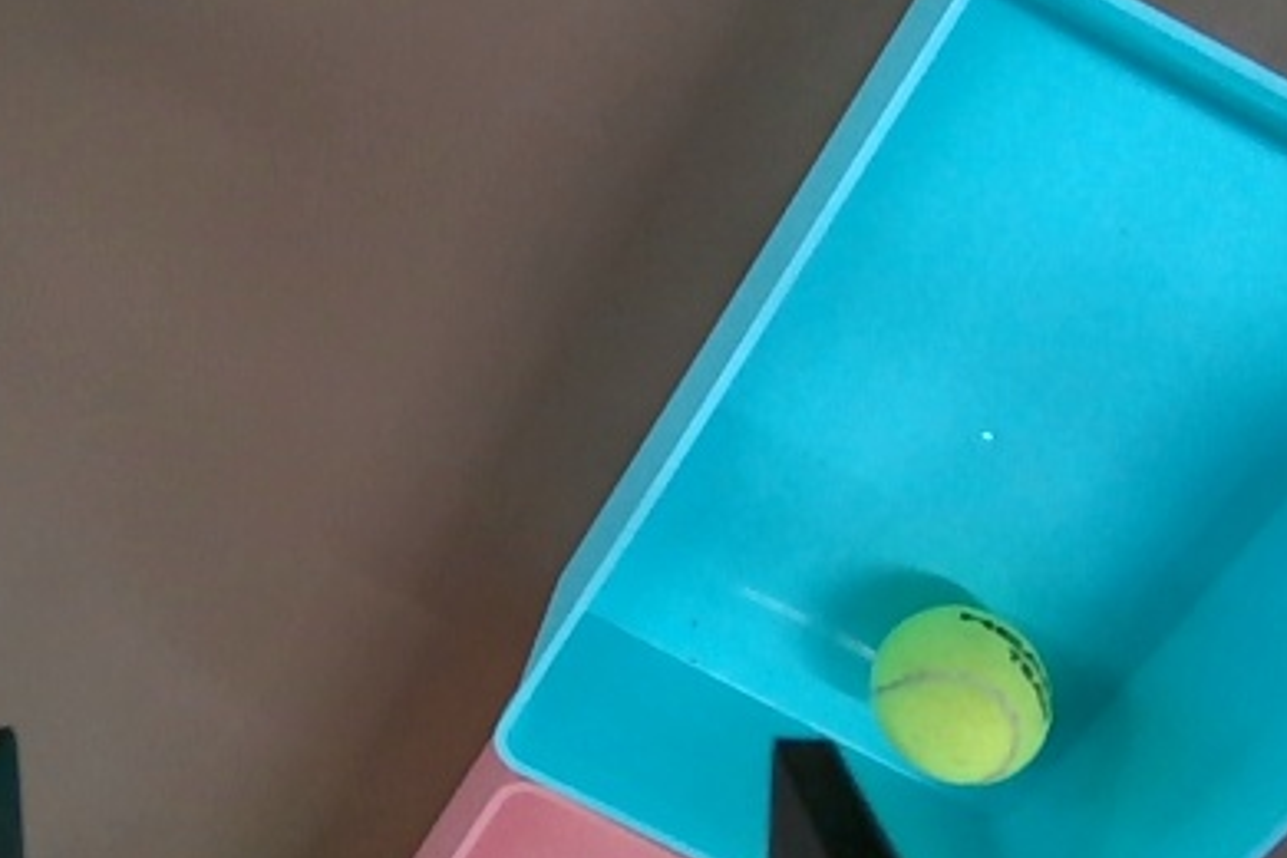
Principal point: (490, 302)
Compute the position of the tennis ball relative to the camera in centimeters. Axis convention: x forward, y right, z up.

[46.4, 17.2, -14.6]

